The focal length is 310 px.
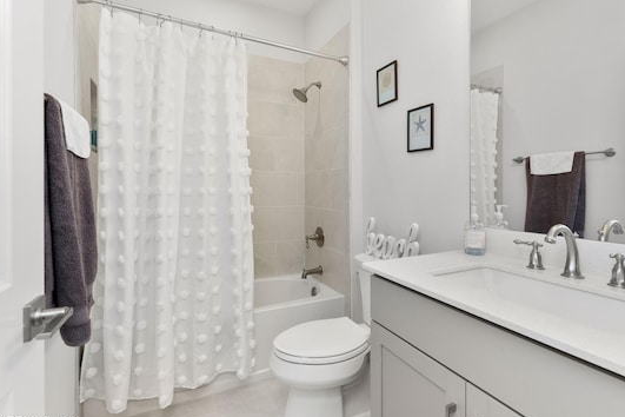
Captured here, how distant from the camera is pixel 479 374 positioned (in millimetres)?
725

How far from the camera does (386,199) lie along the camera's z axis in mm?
1798

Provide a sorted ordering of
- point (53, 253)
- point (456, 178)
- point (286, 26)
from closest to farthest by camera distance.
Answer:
point (53, 253) < point (456, 178) < point (286, 26)

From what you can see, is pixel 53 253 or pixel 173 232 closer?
pixel 53 253

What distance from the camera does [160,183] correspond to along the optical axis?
5.13 ft

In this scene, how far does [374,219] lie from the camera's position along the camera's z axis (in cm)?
187

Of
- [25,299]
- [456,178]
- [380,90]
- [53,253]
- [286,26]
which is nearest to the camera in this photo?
[25,299]

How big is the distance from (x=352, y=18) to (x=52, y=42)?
1.58 metres

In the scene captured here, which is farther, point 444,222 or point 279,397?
point 279,397

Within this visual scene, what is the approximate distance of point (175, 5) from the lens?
7.26ft

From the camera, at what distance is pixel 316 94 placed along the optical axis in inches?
97.1

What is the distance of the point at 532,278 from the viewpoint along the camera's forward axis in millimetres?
960

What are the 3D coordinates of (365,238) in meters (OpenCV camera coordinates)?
(0.34, 0.19, 1.97)

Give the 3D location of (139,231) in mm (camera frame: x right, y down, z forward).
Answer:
(-845, 108, 1569)

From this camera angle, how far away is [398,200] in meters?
1.70

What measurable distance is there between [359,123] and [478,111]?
857mm

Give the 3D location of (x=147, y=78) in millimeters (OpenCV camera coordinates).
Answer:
(-825, -660, 1566)

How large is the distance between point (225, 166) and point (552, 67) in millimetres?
1525

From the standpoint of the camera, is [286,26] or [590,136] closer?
[590,136]

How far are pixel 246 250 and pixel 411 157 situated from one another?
1034 millimetres

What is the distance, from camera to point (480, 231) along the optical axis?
1.21 m

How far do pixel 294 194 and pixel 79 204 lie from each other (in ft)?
5.75

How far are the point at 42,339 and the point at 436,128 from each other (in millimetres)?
1517
